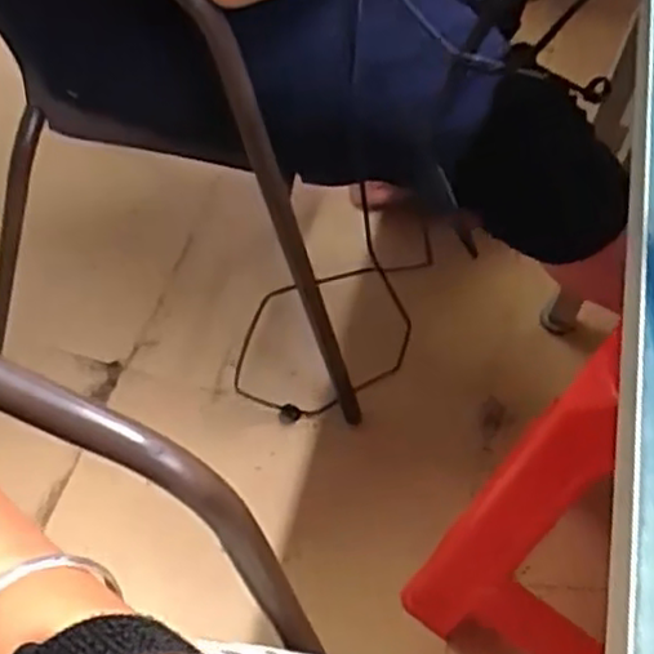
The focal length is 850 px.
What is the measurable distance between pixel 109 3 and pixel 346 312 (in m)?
0.46

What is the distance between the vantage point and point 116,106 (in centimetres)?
91.6

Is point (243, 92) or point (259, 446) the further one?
point (259, 446)

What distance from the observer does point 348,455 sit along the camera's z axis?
1112mm

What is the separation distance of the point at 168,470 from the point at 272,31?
1.750 feet

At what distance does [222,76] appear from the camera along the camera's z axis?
813mm

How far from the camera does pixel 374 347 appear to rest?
1121 millimetres

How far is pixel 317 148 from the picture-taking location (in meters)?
0.90

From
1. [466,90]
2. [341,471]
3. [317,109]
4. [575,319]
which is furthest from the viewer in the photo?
[575,319]

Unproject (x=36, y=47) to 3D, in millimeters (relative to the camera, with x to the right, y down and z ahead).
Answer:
(-295, -283, 913)

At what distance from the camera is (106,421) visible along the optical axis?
0.42 metres

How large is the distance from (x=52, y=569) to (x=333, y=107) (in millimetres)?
667

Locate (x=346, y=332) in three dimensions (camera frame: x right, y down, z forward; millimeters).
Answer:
(26, 8, 1112)

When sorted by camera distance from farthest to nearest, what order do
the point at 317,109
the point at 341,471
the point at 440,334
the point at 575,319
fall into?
the point at 440,334, the point at 575,319, the point at 341,471, the point at 317,109

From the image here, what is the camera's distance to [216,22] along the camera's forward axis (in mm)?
751

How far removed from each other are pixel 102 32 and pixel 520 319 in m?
0.78

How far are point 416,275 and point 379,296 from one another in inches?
13.03

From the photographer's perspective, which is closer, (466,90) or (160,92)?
(466,90)

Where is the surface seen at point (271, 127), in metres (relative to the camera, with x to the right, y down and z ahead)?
(-0.055, -0.202, 0.891)

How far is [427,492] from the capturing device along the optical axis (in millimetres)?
1034

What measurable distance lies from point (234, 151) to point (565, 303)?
62.6 cm

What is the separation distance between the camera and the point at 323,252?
4.577ft

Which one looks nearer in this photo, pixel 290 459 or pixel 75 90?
pixel 75 90
